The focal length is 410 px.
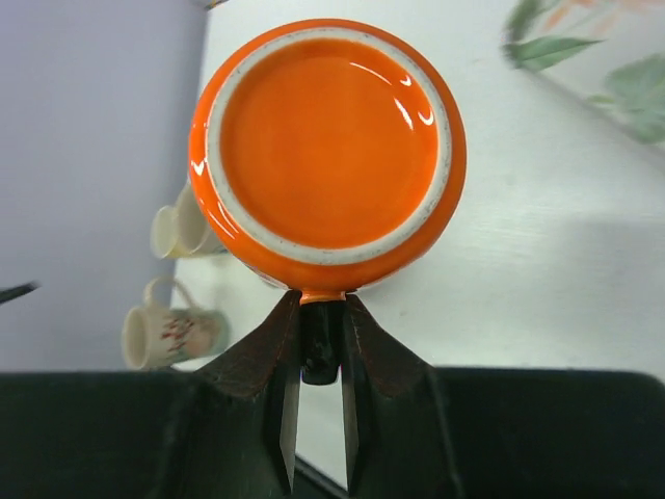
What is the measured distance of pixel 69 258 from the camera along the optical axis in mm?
710

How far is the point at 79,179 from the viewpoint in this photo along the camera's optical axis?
70.7 cm

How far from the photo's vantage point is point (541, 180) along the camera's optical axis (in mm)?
361

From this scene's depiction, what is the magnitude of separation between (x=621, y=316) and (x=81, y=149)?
797 millimetres

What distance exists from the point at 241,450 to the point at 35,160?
2.573ft

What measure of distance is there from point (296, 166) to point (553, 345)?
0.318m

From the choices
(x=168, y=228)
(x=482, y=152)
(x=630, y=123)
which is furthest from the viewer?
(x=168, y=228)

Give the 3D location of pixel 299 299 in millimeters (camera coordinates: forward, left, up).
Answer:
(130, 10, -16)

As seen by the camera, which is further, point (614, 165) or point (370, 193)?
point (614, 165)

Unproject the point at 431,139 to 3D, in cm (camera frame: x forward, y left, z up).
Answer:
(12.0, -3.0, 3.2)

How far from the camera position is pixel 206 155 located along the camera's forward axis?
0.376 ft

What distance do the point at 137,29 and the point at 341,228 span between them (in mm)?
823

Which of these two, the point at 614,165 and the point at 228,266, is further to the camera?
the point at 228,266

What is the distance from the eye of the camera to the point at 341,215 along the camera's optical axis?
11.7 centimetres

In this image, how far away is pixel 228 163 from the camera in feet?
0.384

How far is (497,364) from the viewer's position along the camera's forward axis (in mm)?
376

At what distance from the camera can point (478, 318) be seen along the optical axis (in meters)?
0.391
